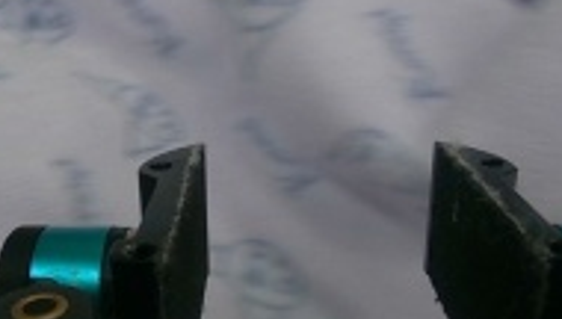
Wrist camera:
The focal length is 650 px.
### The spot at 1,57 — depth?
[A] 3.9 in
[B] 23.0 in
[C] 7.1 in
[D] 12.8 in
[C] 7.1 in

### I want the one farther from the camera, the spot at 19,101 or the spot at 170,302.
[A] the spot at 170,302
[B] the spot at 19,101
[B] the spot at 19,101

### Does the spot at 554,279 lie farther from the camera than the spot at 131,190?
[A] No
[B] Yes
[A] No

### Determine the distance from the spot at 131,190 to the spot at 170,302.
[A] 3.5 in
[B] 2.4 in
[A] 3.5 in

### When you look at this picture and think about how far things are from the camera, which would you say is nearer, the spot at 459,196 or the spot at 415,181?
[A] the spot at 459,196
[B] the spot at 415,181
[A] the spot at 459,196

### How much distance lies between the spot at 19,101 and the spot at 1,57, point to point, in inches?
0.7 in

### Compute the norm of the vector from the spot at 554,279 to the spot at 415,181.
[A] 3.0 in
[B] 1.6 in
[A] 3.0 in

